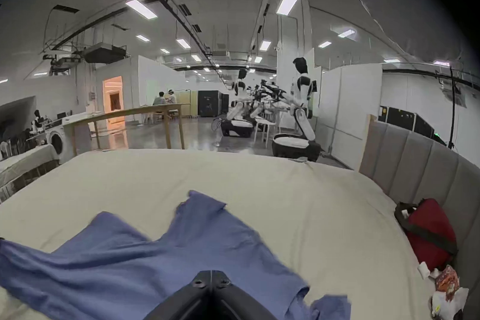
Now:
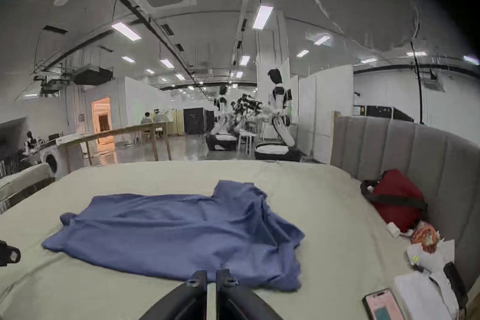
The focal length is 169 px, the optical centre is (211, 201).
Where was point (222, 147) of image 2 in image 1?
[237, 134]
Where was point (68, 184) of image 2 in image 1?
[70, 172]
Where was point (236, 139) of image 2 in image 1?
[252, 126]
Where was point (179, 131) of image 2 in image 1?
[192, 113]
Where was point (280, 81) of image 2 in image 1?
[305, 71]
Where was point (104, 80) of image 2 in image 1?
[116, 59]
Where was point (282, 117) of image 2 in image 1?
[305, 109]
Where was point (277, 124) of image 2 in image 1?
[299, 116]
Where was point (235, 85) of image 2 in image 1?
[253, 69]
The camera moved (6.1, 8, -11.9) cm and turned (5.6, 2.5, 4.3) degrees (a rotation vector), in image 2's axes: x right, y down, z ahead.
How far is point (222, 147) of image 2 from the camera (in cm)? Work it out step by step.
In image 1: (237, 134)
Lens distortion: small
Corrected for the turn = (237, 134) rotated by (-5.6, -2.5, -4.3) degrees = (224, 151)
Parallax in y = 151 - 147 = 4 px, too small to triangulate
Depth ~ 370.8 cm
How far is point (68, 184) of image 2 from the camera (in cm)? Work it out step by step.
In image 1: (70, 172)
Lens distortion: too large to triangulate
Depth ~ 81.6 cm
